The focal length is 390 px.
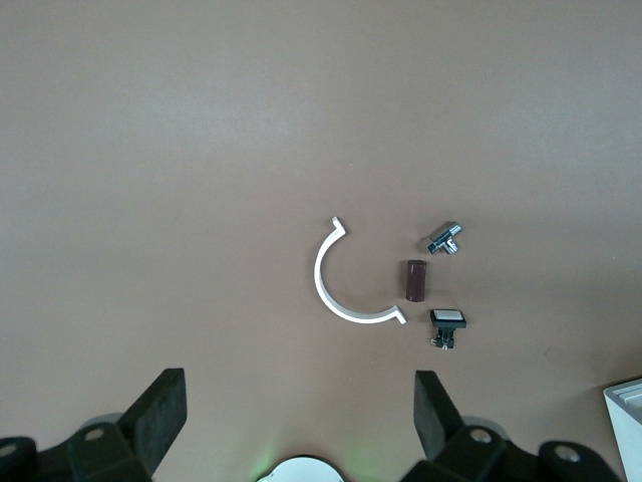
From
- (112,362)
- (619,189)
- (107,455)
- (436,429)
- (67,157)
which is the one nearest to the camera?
(107,455)

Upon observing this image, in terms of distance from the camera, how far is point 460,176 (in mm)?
583

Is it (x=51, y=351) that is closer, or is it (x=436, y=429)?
(x=436, y=429)

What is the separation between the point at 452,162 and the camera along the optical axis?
58.0 centimetres

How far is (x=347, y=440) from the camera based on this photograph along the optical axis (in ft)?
2.29

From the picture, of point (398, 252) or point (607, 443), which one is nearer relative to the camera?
point (398, 252)

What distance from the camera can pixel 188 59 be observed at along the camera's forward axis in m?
0.58

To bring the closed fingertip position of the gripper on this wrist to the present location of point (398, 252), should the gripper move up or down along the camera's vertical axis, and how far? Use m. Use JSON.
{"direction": "up", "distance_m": 0.051}

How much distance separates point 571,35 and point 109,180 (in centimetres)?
71.9

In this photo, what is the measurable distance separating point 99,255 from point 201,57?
0.36 metres

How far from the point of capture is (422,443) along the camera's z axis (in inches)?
5.43

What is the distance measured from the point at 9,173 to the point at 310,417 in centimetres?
65.4

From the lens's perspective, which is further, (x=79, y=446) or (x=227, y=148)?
(x=227, y=148)

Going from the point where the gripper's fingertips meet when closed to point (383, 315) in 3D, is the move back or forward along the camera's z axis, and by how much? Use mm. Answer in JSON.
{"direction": "forward", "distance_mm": 456}

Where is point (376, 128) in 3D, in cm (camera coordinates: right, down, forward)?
(7.8, -17.4, 57.8)

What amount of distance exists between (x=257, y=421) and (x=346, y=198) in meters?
0.43

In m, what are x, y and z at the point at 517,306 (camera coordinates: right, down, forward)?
(0.309, 0.098, 0.620)

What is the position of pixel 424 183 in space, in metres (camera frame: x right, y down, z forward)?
(0.153, -0.094, 0.589)

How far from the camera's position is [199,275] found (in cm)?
65.0

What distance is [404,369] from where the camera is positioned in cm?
65.8

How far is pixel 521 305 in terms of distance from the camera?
619 mm

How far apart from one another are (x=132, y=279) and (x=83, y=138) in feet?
0.79

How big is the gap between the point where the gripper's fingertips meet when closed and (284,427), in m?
0.60

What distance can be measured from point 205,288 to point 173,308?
0.232ft

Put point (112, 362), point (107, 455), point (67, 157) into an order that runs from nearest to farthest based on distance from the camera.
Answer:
point (107, 455)
point (67, 157)
point (112, 362)

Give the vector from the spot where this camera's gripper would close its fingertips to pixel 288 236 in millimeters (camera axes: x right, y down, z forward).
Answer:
(-47, -76, 459)

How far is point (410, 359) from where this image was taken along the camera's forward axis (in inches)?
25.73
